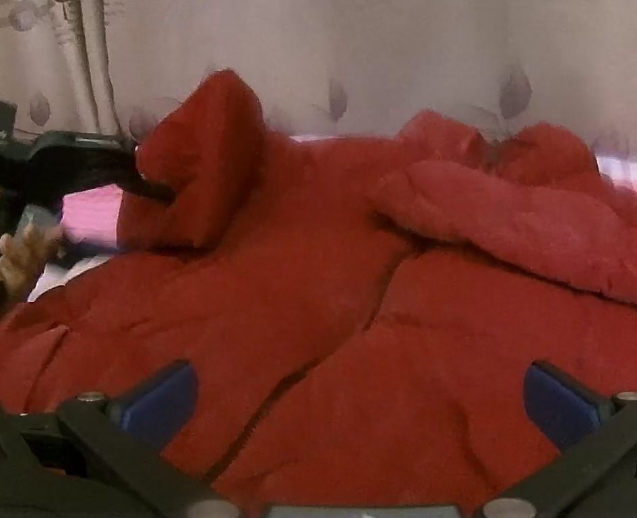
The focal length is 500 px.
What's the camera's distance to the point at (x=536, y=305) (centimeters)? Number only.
29.5
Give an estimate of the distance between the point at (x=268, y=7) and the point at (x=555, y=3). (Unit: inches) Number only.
16.6
